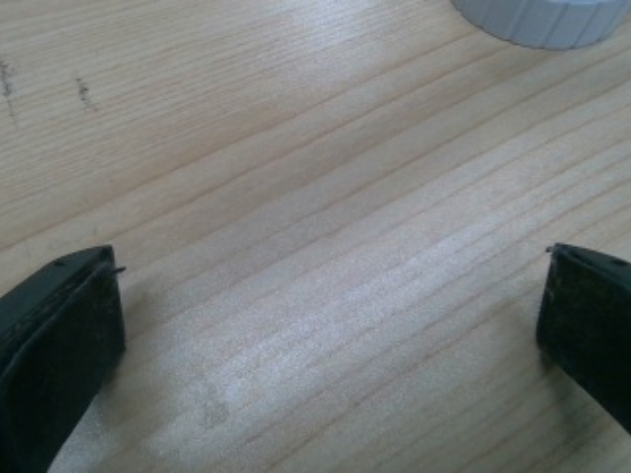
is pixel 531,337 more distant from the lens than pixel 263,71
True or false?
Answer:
false
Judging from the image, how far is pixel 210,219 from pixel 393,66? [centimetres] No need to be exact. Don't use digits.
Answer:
eight centimetres
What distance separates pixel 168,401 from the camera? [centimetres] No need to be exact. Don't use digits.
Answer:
nine centimetres
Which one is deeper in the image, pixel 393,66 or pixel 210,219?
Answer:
pixel 393,66
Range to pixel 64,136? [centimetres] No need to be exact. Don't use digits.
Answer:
twelve centimetres
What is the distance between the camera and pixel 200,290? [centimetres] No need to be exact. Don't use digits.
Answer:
ten centimetres
